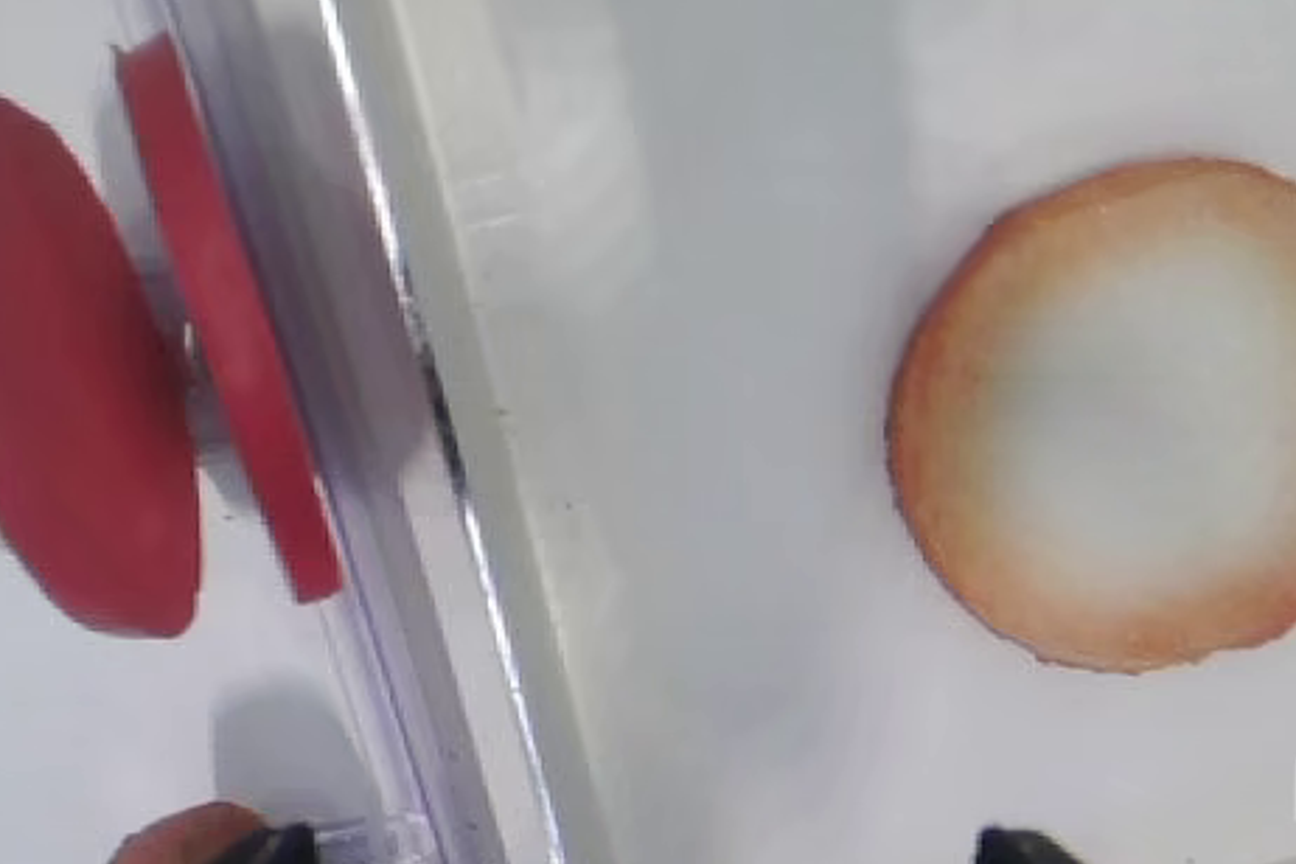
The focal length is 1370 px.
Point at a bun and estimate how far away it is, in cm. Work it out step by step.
Position in the image: (1143, 430)
Edges: (1077, 183), (1201, 658)
Apparent size = √((1201 − 1077)² + (658 − 183)²) = 491 px
Real size ≈ 9.4 cm
Distance from the camera = focal length × real size / apparent size = 1370 × 9.4 / 491 = 26.2 cm
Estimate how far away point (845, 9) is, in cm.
24.4
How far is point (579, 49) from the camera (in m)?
0.243
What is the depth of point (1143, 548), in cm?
26.3
